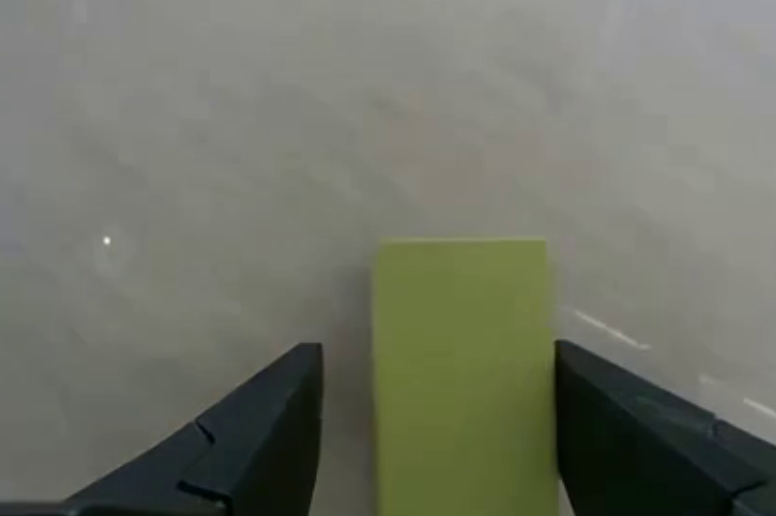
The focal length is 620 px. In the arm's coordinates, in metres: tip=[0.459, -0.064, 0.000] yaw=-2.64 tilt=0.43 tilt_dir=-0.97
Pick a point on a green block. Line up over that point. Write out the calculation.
Green block: at (460, 408)
Going straight down, the gripper lands at: (448, 372)
Error right in the picture ≈ 0.002 m
Error up in the picture ≈ -0.005 m
Picture right, in the arm's axes = (cos(yaw), sin(yaw)) = (cos(-2.64), sin(-2.64)) = (-0.877, -0.481)
Picture up, in the arm's axes = (-sin(yaw), cos(yaw)) = (0.481, -0.877)
Move = error right × picture right + error up × picture up = 0.002 × (-0.877, -0.481) + (-0.005) × (0.481, -0.877) = (-0.004, 0.003) m
Target = tip + move = (0.459, -0.064) + (-0.004, 0.003) = (0.455, -0.061) m
Distance to move = √((-0.004)² + 0.003²) = 0.005 m
Lined up before moving (within 0.02 m)? 0.005 < 0.02, so yes
